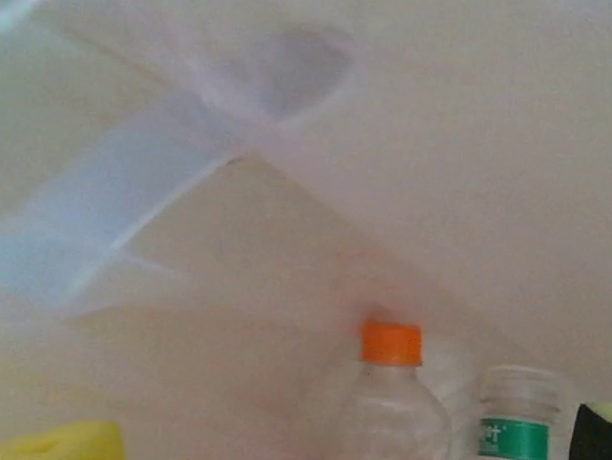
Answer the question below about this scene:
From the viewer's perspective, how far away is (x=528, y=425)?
186 millimetres

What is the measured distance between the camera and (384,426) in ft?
0.573

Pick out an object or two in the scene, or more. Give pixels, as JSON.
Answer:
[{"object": "orange-cap bottle", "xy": [381, 453]}]

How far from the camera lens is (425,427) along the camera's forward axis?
17.4 cm

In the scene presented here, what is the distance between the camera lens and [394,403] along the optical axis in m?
0.175

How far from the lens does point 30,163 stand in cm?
15.8

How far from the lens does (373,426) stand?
0.175 m
